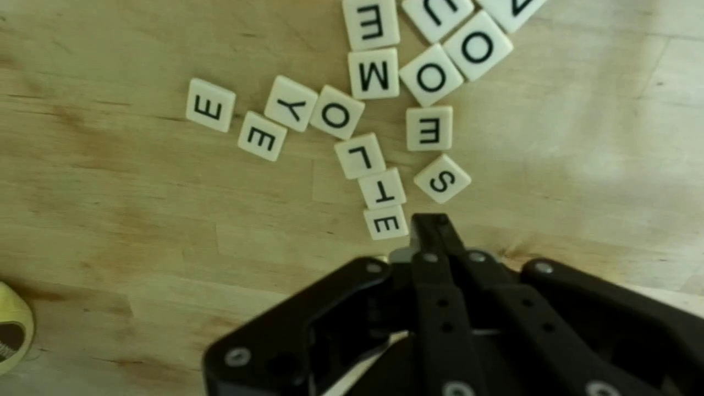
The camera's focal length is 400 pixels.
**Is the distance from the camera to the spot at pixel (490, 267) greater than the distance to the spot at pixel (161, 147)? Yes or no?**
no

**dist the light wooden table seen at (138, 220) to the spot at pixel (161, 147)? Reply in plain English.**
Straight-line distance, the light wooden table seen at (138, 220) to the spot at pixel (161, 147): 0.053 m.

**What's the additional depth of the light wooden table seen at (138, 220) compared with the spot at pixel (227, 148)? Answer in a sentence.**
From the camera, the light wooden table seen at (138, 220) is more distant than the spot at pixel (227, 148) by 0.032 m.

**What's the depth of the spot at pixel (625, 34) in this frame? Answer in a sentence.**
Along the camera's viewing axis, the spot at pixel (625, 34) is 0.144 m out.

**Please tell me the depth of the spot at pixel (172, 56) as seen from the camera. Answer in a sentence.**
The image puts the spot at pixel (172, 56) at a depth of 0.167 m.

